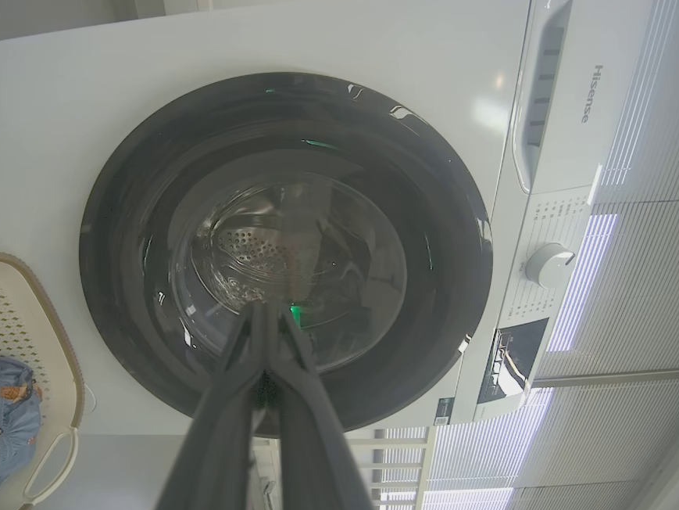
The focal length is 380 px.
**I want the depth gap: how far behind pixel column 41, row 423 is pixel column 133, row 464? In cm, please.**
Pixel column 133, row 464 is 42.6 centimetres farther back.

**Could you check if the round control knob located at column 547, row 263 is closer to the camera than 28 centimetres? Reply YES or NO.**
NO

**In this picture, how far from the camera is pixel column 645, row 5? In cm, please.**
About 35.3 centimetres from the camera.

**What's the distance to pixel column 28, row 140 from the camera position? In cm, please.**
The camera is 34.4 centimetres from pixel column 28, row 140.

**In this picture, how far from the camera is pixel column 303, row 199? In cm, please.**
Approximately 44.7 centimetres.

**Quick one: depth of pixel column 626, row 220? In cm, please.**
Approximately 143.0 centimetres.

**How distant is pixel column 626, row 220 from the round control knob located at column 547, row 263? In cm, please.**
121.0 centimetres or so.

